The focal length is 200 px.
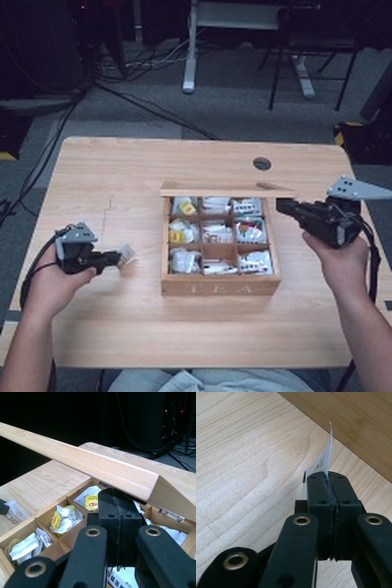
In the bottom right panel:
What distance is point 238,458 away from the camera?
172 millimetres

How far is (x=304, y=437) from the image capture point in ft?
0.630

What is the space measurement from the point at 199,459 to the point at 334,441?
119 millimetres

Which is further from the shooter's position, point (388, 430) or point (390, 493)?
point (390, 493)

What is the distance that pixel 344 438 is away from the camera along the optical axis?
0.187 meters

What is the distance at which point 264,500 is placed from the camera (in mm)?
155

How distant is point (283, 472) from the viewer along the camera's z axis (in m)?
0.169

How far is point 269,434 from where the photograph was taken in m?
0.189

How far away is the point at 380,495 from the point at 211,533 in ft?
0.444

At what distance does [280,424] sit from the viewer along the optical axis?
0.644ft

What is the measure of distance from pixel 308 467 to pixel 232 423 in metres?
0.084

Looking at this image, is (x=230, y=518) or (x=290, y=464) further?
(x=290, y=464)

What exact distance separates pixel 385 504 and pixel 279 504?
0.089 metres

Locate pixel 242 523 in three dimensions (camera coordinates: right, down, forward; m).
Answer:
(-0.036, 0.024, 0.144)

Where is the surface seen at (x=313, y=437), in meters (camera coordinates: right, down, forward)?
(0.019, -0.051, 0.193)

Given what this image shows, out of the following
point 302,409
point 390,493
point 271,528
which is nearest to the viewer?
point 271,528

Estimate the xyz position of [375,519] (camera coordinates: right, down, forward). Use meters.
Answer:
(0.030, 0.011, 0.071)

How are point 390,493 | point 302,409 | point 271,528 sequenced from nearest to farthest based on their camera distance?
point 271,528 < point 390,493 < point 302,409

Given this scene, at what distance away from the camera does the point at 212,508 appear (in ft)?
0.484

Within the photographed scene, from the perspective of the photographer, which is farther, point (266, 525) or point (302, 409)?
point (302, 409)

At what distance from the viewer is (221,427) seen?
18.6 cm

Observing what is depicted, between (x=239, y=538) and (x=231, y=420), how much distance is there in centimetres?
11.3

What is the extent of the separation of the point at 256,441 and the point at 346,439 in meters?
0.082
